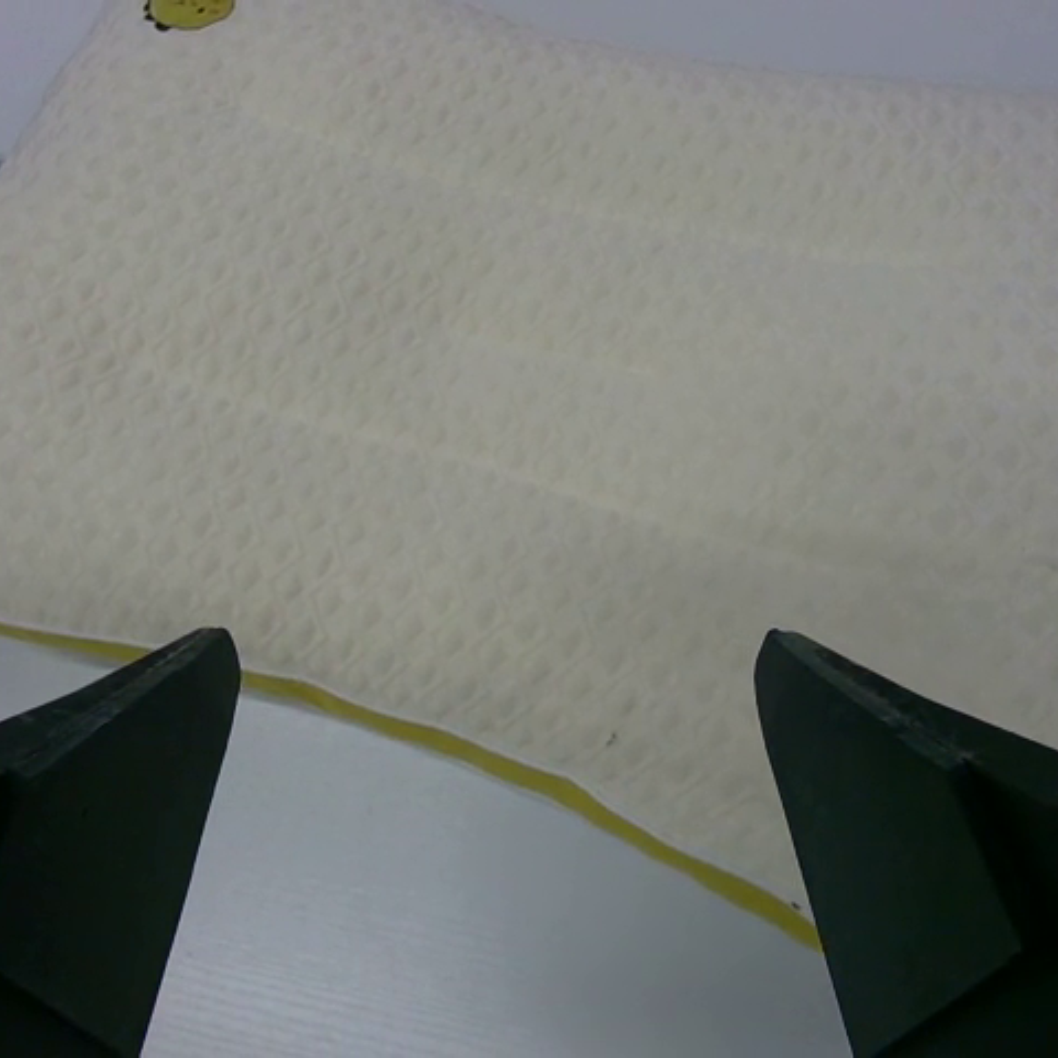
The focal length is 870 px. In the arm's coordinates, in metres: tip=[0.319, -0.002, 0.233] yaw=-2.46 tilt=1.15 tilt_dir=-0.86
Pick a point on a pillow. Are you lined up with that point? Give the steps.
Pillow: pixel (567, 375)
Where the gripper would land, going straight down: (536, 718)
Offset right in the image ≈ 0.014 m
Offset up in the image ≈ 0.129 m
Image right, in the arm's axes = (cos(yaw), sin(yaw)) = (cos(-2.46), sin(-2.46)) = (-0.777, -0.630)
Image up, in the arm's axes = (-sin(yaw), cos(yaw)) = (0.630, -0.777)
Move = offset right · image right + offset up · image up = 0.014 · (-0.777, -0.630) + 0.129 · (0.630, -0.777) = (0.070, -0.109) m
Target = tip + move = (0.319, -0.002) + (0.070, -0.109) = (0.389, -0.111) m
Distance to move = √(0.070² + (-0.109)²) = 0.130 m
Lined up (within 0.02 m)? 0.130 ≥ 0.02, so no
